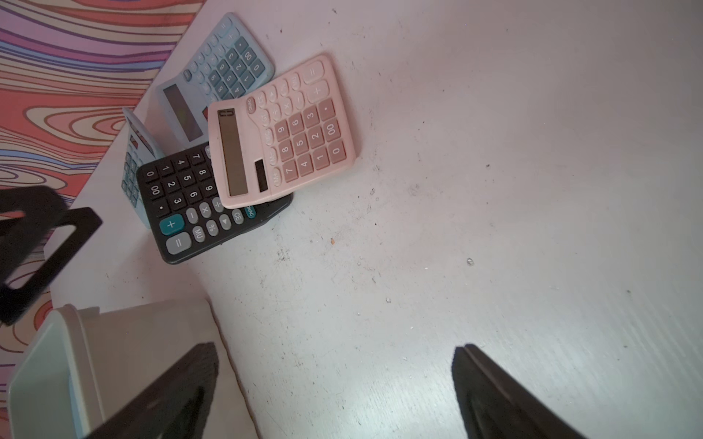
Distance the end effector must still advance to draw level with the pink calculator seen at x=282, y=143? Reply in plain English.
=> Along the gripper's pointing direction, the pink calculator seen at x=282, y=143 lies ahead of the fingertips by 20.5 cm.
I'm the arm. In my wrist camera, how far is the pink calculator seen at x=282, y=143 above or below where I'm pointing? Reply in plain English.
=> In the gripper frame, the vertical correction needed to align with the pink calculator seen at x=282, y=143 is 3.8 cm up.
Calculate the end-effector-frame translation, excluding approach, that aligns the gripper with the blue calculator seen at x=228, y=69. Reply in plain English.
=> The alignment correction needed for the blue calculator seen at x=228, y=69 in the gripper frame is 14.6 cm left and 10.7 cm up.
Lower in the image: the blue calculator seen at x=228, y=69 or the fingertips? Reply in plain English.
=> The fingertips are lower in the image.
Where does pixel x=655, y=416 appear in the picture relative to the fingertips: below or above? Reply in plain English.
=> Pixel x=655, y=416 appears below the fingertips in the picture.
